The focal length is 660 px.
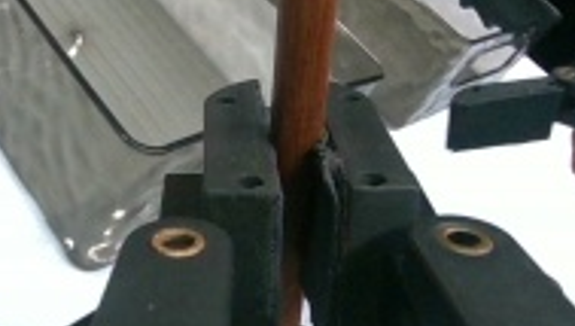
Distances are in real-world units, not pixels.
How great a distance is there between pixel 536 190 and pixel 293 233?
405 millimetres

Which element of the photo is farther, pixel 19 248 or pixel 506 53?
pixel 506 53

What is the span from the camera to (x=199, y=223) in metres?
0.075

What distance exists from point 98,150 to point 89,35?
149 millimetres

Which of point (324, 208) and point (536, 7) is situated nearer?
point (324, 208)

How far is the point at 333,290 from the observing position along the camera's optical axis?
8.4cm

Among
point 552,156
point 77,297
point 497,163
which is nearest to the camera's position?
point 77,297

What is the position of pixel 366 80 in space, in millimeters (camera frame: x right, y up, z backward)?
(35, 38, -306)

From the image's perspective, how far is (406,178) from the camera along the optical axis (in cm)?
8.2

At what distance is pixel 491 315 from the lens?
63 millimetres

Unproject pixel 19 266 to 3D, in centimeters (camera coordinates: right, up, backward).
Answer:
(-10.4, -4.0, -25.0)

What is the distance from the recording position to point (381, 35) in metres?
0.415

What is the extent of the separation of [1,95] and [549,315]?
249 millimetres

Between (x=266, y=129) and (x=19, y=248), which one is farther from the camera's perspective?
(x=19, y=248)

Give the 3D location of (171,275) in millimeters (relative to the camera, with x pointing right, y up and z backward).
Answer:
(-12, -11, -66)

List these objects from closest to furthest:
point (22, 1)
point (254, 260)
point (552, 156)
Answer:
point (254, 260)
point (22, 1)
point (552, 156)

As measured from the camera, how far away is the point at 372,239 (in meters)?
0.081

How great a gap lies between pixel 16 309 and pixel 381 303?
0.193 m

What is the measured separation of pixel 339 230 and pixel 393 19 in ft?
1.128

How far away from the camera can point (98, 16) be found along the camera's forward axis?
366mm

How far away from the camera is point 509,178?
1.507ft

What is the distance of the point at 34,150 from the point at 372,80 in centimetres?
15.2

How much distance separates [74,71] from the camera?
222 millimetres
